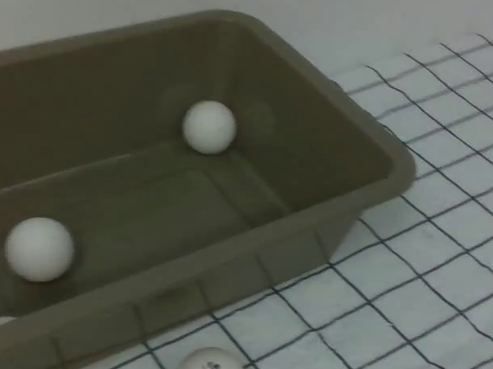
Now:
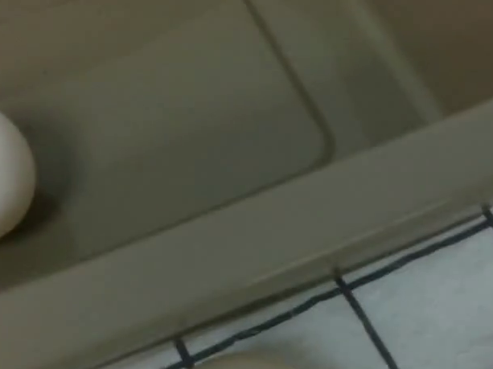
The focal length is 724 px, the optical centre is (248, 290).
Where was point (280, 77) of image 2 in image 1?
[234, 213]
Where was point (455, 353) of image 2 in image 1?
[323, 311]
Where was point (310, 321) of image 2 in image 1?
[264, 303]
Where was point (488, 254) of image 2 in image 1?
[331, 278]
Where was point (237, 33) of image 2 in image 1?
[211, 195]
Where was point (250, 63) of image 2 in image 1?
[220, 208]
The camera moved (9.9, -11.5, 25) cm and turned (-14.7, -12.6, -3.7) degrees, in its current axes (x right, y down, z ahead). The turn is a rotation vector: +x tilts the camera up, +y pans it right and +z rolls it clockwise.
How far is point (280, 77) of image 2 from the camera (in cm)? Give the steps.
Same point in image 1: (234, 213)
Lens distortion: small
Corrected for the turn = (234, 213) rotated by (14.7, 12.6, 3.7) degrees = (412, 15)
Parallax in x = 412 − 280 = 132 px
Pixels from centre = 412 − 248 = 164 px
Depth = (focal length × move right − pixels from centre × move ahead) / parallax = (724 × 9.9 − 164 × 25) / 132 = (7167.6 − 4100) / 132 = 3067.6 / 132 = 23.2 cm
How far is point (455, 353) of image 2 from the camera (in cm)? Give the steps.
Same point in image 1: (323, 311)
Lens distortion: small
Corrected for the turn = (323, 311) rotated by (14.7, 12.6, 3.7) degrees = (500, 129)
Parallax in y = 129 − 353 = -224 px
Pixels from centre = 129 − 290 = -161 px
Depth = (focal length × move down − pixels from centre × move ahead) / parallax = (724 × (-11.5) − (-161) × 25) / (-224) = (-8326 − (-4025)) / (-224) = -4301 / (-224) = 19.2 cm
